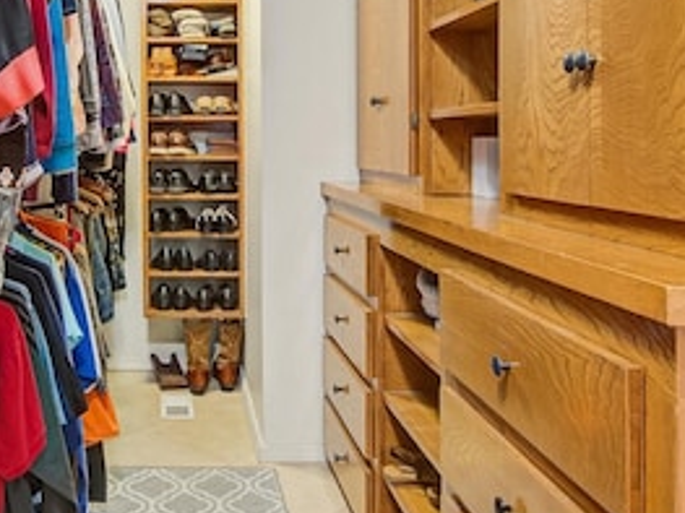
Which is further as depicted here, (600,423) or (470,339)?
(470,339)

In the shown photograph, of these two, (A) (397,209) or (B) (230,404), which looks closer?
(A) (397,209)

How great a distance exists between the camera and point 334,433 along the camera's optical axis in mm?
2787

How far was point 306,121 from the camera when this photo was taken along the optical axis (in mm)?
2797

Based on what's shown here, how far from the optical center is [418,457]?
7.61ft

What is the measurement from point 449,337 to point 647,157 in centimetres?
56

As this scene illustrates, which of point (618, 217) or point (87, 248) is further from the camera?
point (87, 248)

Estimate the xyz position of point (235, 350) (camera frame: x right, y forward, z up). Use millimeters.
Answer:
(-517, 3694, -432)

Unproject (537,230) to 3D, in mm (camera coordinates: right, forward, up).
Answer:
(325, 1453, 55)

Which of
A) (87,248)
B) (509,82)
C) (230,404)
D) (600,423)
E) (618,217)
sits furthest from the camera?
(230,404)

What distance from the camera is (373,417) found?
7.61 feet

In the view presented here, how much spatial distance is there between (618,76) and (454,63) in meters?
1.07

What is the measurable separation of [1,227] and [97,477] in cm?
118

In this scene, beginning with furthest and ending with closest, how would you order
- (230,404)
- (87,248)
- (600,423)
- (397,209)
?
(230,404) → (87,248) → (397,209) → (600,423)

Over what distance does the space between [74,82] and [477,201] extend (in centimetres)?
109

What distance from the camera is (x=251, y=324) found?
3215mm

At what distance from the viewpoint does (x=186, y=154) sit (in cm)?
355

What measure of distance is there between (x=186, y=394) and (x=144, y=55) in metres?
1.57

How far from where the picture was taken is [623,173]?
4.08ft

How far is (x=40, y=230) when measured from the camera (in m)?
2.16

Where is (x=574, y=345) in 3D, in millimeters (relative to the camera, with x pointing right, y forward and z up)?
(288, 1124, -106)

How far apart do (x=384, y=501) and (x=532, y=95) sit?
1284 millimetres

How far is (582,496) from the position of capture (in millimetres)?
1163
